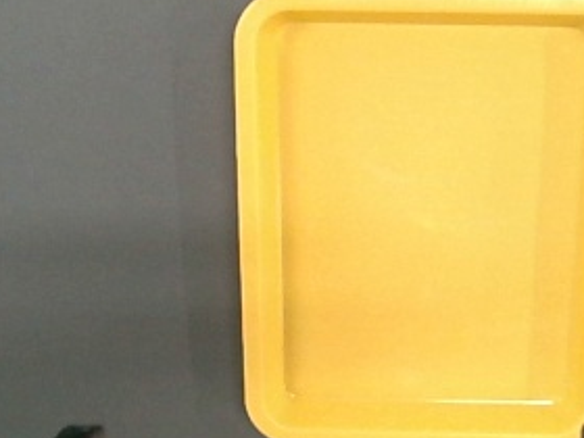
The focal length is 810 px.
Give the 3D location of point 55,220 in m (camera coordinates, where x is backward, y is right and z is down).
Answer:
(-0.621, -0.174, 0.000)

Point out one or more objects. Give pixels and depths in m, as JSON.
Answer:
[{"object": "yellow tray", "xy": [432, 220], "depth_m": 0.576}]

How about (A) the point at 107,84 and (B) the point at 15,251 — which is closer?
(A) the point at 107,84

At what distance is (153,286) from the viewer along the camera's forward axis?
0.62 m

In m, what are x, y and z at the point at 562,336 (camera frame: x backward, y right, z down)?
(-0.587, 0.200, 0.088)

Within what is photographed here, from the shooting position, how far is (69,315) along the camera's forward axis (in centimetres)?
64.1

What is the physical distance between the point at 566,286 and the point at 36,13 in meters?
0.42

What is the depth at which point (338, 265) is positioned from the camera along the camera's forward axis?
597mm

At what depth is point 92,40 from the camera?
579mm

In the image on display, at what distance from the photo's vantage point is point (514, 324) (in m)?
0.59

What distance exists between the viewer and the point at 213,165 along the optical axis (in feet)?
1.94

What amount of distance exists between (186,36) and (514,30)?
227mm

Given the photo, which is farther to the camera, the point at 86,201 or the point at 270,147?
the point at 86,201

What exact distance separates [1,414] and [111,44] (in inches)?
12.17

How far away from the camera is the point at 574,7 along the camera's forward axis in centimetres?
50.1

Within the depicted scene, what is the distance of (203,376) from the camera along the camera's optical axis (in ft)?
2.10

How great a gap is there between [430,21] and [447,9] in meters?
0.02
